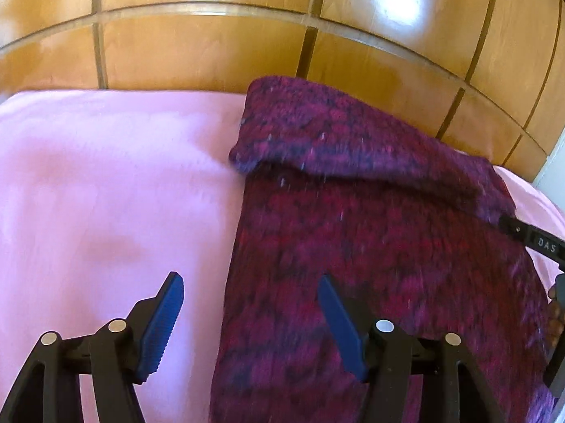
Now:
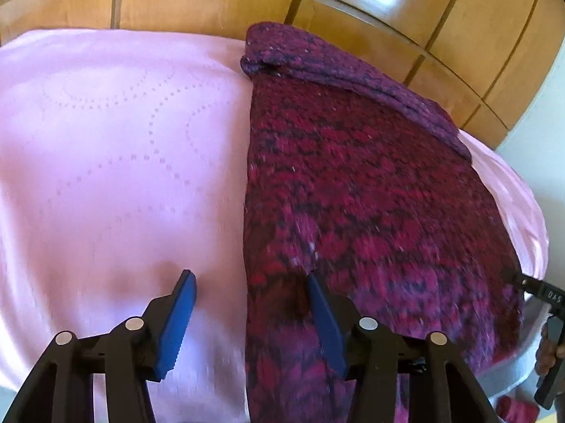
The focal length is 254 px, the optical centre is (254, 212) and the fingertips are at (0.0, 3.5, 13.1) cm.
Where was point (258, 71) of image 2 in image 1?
[253, 169]
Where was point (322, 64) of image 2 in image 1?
[347, 156]
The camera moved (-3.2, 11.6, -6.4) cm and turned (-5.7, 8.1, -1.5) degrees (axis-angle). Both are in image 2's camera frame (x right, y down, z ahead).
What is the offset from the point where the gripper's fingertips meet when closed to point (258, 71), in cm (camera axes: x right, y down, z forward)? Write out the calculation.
In image 1: (253, 169)
Lens distortion: too large to triangulate
Estimated depth ≈ 26.3 cm
Right of the camera ≈ 0.5 cm
Down from the camera ≈ -16.5 cm
From the fingertips = (right, down, depth) − fingertips = (0.5, -16.5, 26.3) − (0.0, 3.5, 13.1) = (0.5, -20.0, 13.2) cm
Between the fingers? no
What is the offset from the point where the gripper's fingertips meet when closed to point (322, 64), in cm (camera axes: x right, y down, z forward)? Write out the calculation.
In image 1: (347, 156)
Lens distortion: too large to triangulate
Estimated depth ≈ 25.6 cm
Right of the camera ≈ 8.1 cm
Down from the camera ≈ -17.7 cm
From the fingertips = (right, down, depth) − fingertips = (8.1, -17.7, 25.6) − (0.0, 3.5, 13.1) = (8.1, -21.2, 12.5) cm
Between the fingers? no
